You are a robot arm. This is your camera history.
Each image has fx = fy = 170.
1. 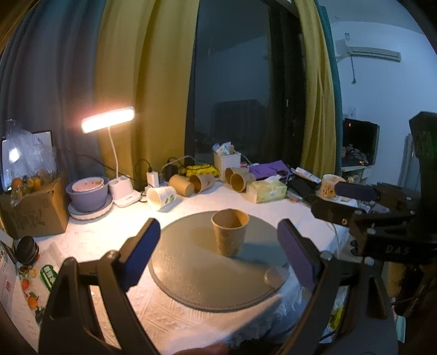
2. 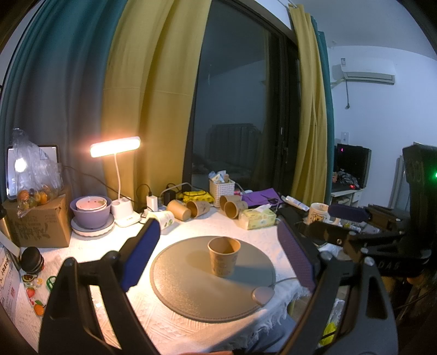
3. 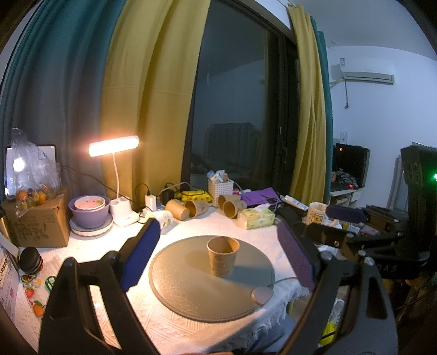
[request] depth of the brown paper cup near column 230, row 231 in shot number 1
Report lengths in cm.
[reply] 28.8 cm
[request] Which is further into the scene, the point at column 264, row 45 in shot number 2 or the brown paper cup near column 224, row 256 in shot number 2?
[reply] the point at column 264, row 45 in shot number 2
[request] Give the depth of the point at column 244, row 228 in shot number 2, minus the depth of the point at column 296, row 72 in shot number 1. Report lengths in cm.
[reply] -42.9 cm
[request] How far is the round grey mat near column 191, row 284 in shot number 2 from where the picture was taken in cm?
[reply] 31.9 cm
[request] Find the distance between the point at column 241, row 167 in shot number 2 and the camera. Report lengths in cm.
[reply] 126.7 cm
